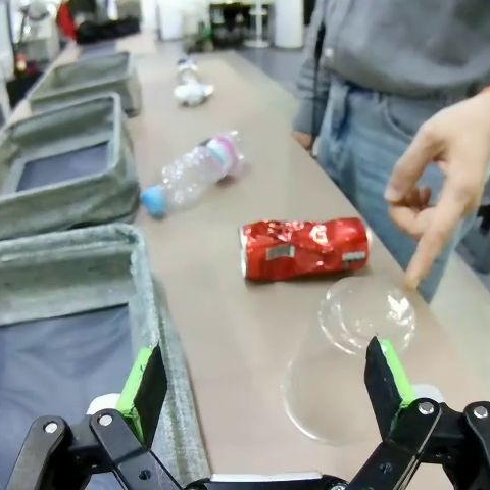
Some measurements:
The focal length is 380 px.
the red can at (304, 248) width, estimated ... 5.5 cm
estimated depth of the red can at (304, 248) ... 34.3 cm
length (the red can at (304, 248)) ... 12.1 cm
